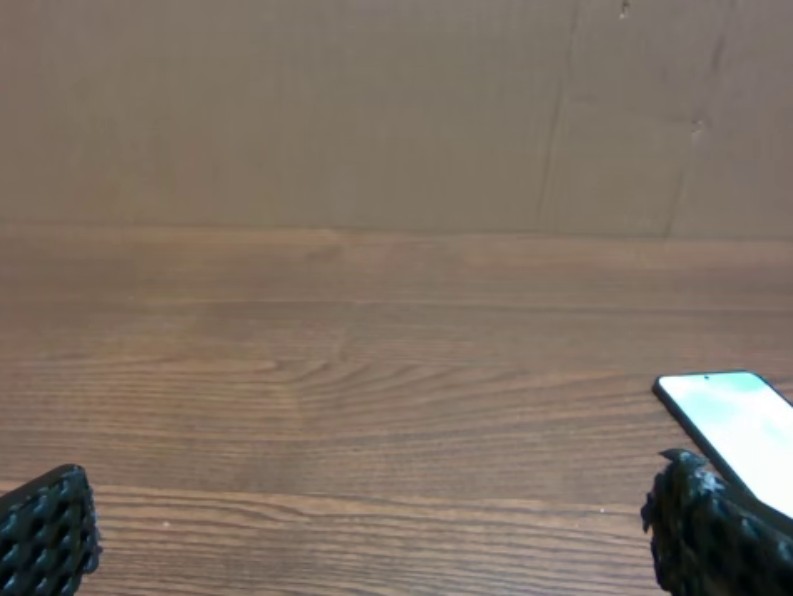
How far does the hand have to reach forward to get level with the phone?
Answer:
17.5 cm
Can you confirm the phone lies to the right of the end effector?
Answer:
yep
